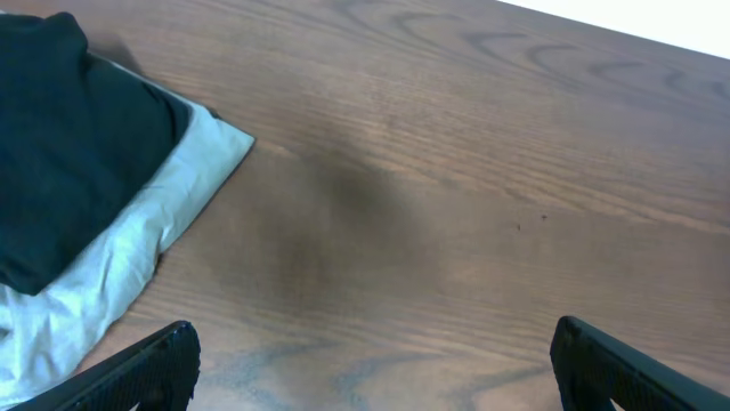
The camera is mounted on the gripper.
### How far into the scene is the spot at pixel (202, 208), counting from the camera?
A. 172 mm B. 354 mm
B

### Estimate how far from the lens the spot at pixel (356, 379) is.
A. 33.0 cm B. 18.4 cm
A

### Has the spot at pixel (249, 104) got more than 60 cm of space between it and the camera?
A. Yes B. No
B

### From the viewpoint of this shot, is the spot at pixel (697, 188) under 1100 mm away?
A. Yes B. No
A

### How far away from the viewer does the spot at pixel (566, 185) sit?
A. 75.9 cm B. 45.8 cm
B

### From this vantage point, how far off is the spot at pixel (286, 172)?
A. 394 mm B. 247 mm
A

